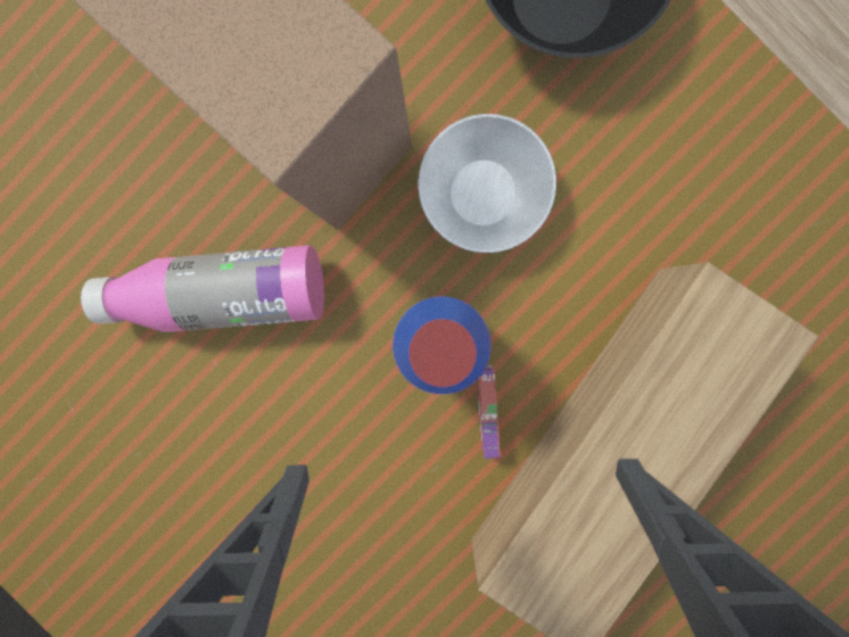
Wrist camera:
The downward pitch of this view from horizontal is 88°.
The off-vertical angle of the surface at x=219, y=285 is 86°.
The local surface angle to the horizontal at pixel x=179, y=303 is 17°.
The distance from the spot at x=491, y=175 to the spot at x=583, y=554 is 242 millimetres.
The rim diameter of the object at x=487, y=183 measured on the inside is 82 millimetres.
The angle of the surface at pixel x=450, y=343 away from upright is 90°.
